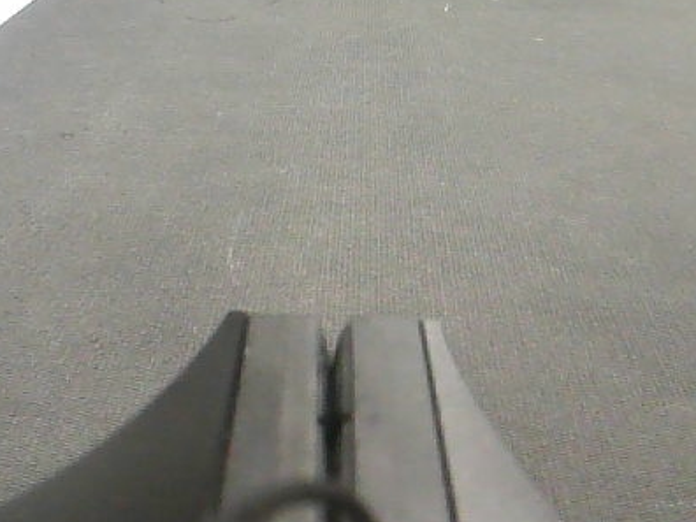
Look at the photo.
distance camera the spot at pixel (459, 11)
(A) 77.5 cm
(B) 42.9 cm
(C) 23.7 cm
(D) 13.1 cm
A
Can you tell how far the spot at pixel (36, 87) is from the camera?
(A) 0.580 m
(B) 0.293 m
A
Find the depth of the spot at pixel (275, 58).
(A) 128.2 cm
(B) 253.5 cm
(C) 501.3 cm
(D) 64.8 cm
D
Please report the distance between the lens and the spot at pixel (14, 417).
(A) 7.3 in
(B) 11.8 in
B
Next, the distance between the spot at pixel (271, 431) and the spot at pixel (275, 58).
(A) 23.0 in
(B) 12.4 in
A
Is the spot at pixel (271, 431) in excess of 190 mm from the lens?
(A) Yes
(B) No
B
